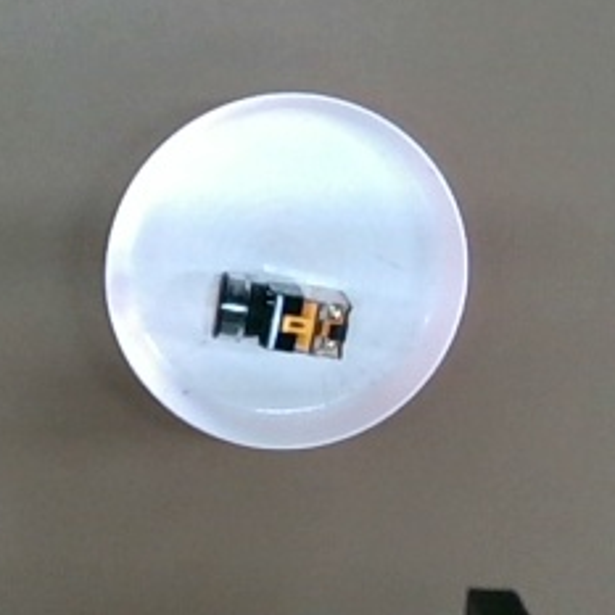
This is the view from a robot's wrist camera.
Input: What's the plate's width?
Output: 0.185 meters
